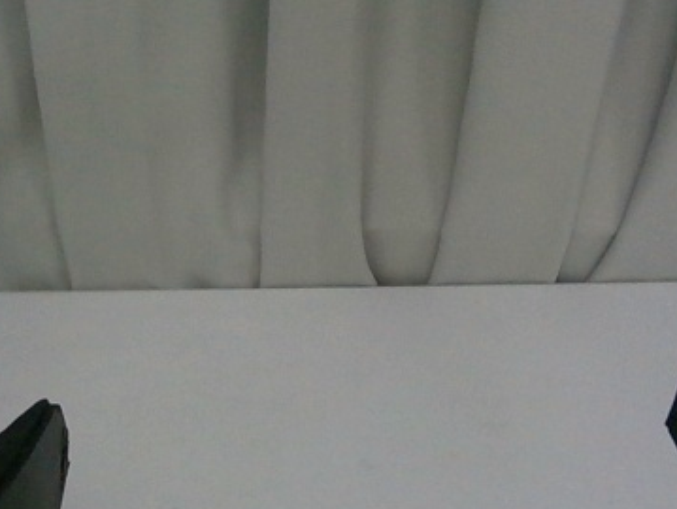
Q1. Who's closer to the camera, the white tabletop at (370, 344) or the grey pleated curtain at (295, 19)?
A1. The grey pleated curtain

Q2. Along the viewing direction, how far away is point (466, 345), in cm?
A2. 52.9cm

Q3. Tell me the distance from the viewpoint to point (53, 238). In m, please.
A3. 0.525m

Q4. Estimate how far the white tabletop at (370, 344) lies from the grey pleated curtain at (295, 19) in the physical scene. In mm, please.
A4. 225mm

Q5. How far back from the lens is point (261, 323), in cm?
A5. 53.8cm

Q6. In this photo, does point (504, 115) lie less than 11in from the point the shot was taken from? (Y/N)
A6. N

